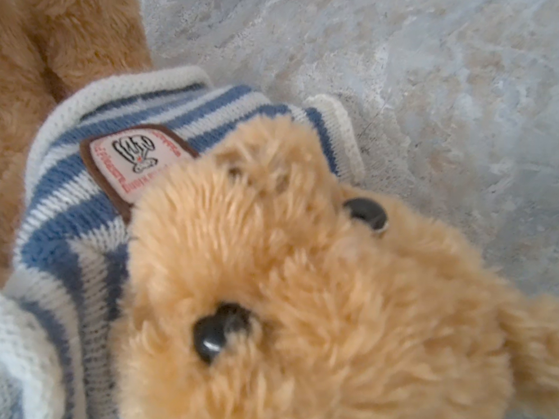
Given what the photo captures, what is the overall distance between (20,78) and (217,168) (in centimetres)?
13.8

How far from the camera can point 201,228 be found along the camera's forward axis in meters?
0.08

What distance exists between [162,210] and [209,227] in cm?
1.2

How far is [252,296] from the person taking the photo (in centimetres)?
7.1

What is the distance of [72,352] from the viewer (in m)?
0.09

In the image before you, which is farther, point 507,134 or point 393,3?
point 393,3

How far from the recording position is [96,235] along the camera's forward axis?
100 millimetres

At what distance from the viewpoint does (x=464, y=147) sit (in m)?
0.18

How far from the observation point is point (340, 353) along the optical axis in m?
0.07

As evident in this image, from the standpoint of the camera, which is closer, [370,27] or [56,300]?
[56,300]

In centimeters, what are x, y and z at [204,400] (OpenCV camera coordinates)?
(-1.4, 3.3, 6.4)

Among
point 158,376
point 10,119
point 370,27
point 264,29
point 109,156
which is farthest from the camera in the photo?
point 264,29

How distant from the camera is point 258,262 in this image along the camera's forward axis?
0.07 m

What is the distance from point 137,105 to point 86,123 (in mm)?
22

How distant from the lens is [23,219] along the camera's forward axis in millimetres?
106

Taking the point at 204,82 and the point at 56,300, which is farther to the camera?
the point at 204,82

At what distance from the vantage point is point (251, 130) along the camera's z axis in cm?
8.9

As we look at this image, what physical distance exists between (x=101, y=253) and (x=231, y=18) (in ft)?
0.68

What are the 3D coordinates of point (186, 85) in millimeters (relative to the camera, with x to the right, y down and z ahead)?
(-41, -48, 168)

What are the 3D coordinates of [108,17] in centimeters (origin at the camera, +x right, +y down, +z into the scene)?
(-8.0, -8.1, 18.3)

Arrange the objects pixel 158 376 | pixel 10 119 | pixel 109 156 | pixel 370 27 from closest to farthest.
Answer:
pixel 158 376, pixel 109 156, pixel 10 119, pixel 370 27

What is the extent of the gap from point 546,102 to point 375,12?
97mm
